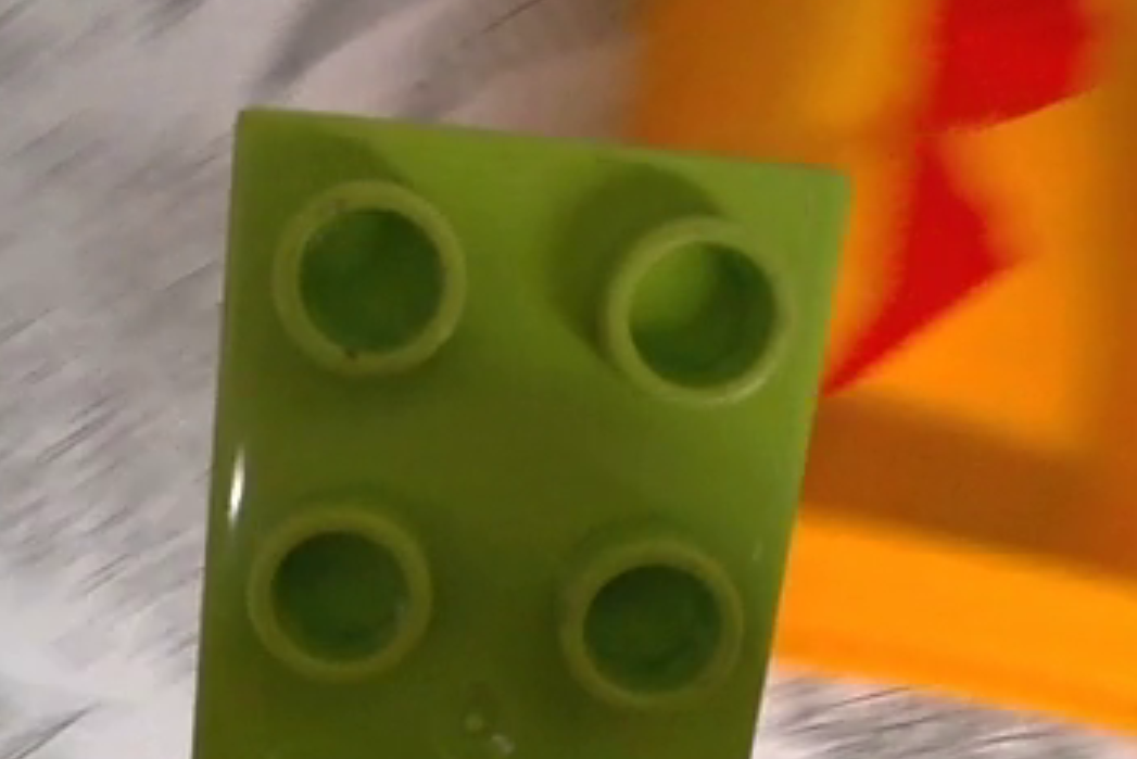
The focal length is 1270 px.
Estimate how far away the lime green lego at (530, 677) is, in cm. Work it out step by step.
Physical span ≈ 3.3 cm
Endpoints: (203, 643), (757, 701)
Span in pixels = √((757 - 203)² + (701 - 643)²) = 557 px
Distance = focal length · physical span / span in pixels = 1270 · 3.3 / 557 = 7.5 cm
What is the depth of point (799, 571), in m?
0.169
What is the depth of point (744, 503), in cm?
7.3
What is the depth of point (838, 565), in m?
0.169
